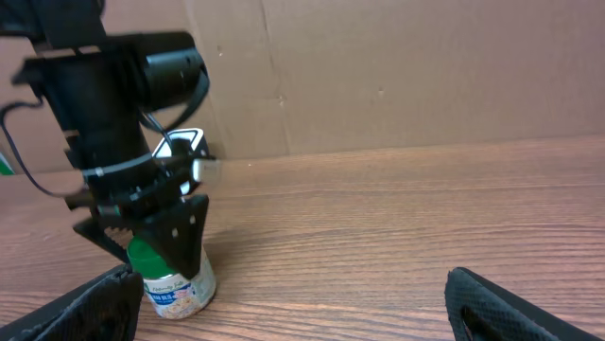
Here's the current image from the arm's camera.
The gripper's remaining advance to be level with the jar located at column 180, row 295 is 14.4 cm.
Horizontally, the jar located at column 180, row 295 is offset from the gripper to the left.
